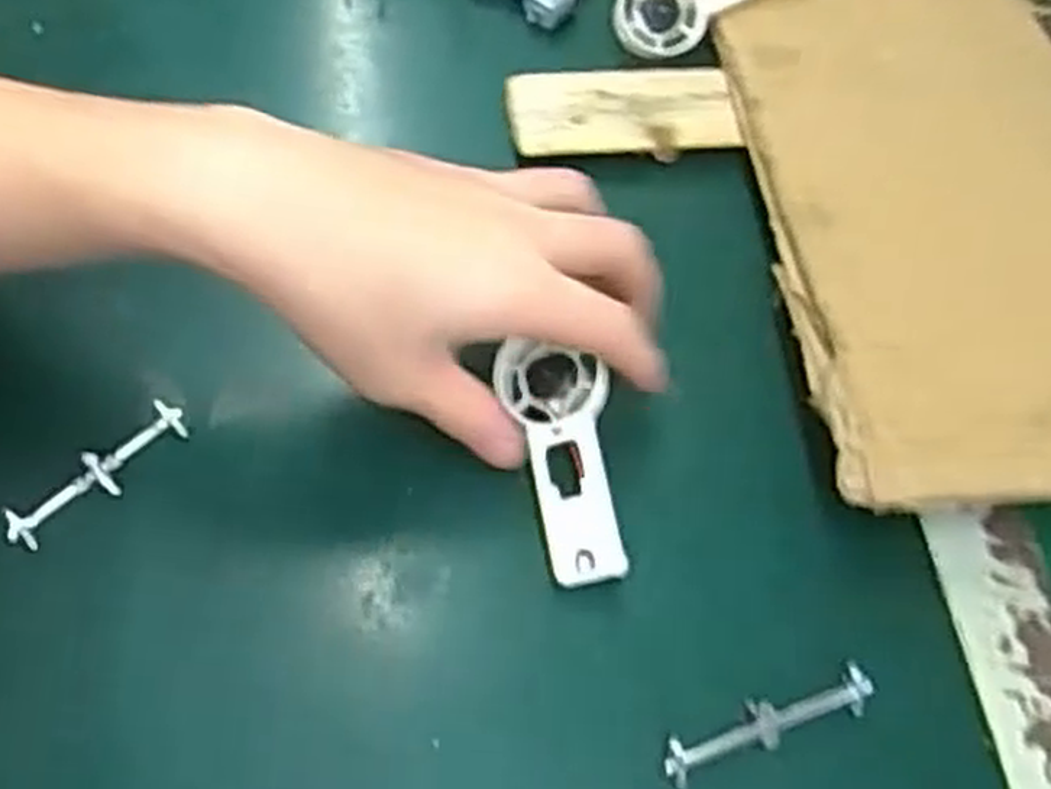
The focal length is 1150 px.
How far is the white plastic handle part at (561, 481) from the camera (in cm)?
40.0
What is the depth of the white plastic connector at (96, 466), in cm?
40.7
